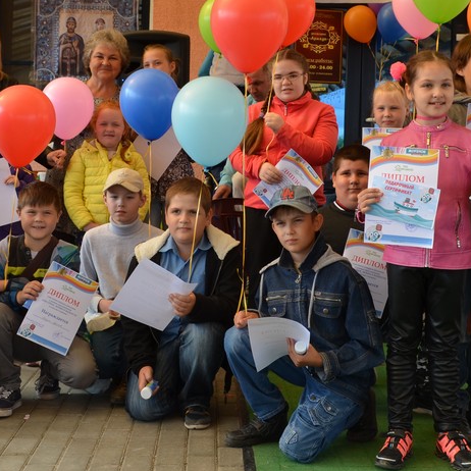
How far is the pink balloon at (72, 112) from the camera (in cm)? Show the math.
Edge pixels: (60, 77), (76, 136)
Actual size ≈ 33.6 cm
Size in the image = √((76 - 60)² + (136 - 77)²) = 61 px
Focal length ≈ 890 px
Depth = focal length · actual size / size in the image = 890 · 33.6 / 61 = 490.2 cm
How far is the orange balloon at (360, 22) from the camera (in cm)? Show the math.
Edge pixels: (360, 5), (360, 43)
Actual size ≈ 35.7 cm
Size in the image = 43 - 5 = 38 px
Depth = focal length · actual size / size in the image = 890 · 35.7 / 38 = 836.1 cm
